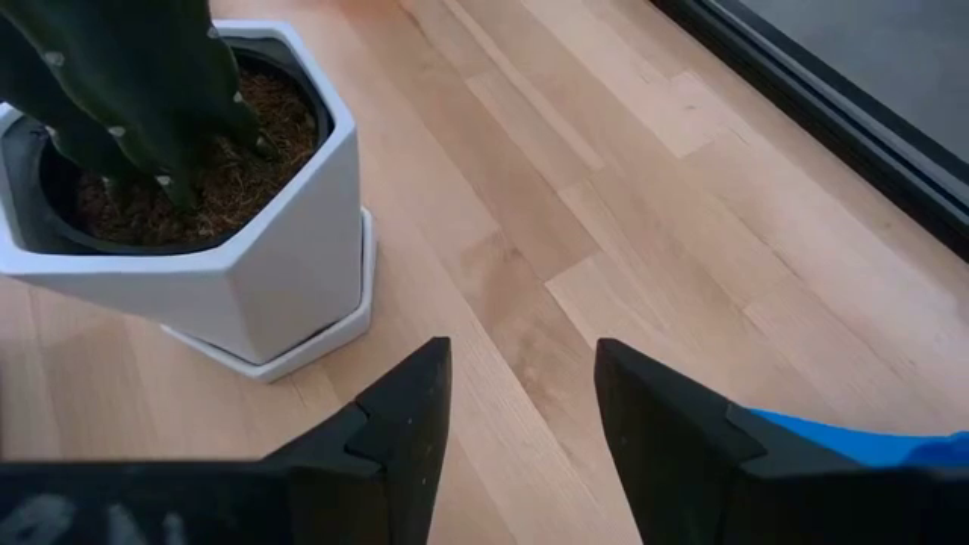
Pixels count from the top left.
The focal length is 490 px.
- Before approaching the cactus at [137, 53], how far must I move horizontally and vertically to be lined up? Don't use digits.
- left eleven centimetres, then up seven centimetres
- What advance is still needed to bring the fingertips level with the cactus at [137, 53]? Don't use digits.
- six centimetres
